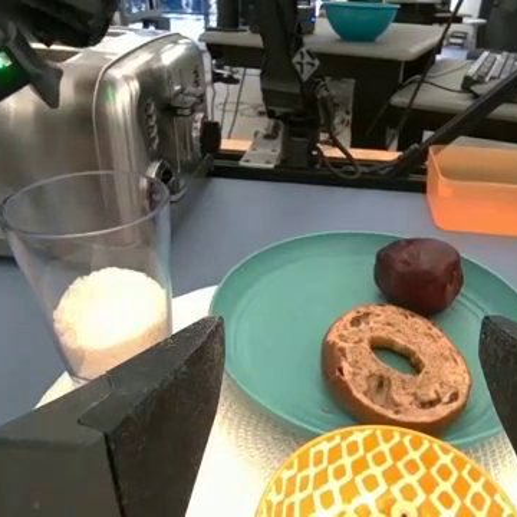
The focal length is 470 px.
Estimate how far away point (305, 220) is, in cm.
57.2
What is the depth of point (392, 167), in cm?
68.6
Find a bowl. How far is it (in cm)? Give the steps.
Location: (385, 474)
Endpoints: (276, 471), (487, 471)
Size in pixels = 487 − 276 = 211 px
Actual size ≈ 10.3 cm
Depth = focal length × actual size ÷ size in pixels = 470 × 10.3 ÷ 211 = 22.9 cm
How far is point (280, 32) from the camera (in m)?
0.555
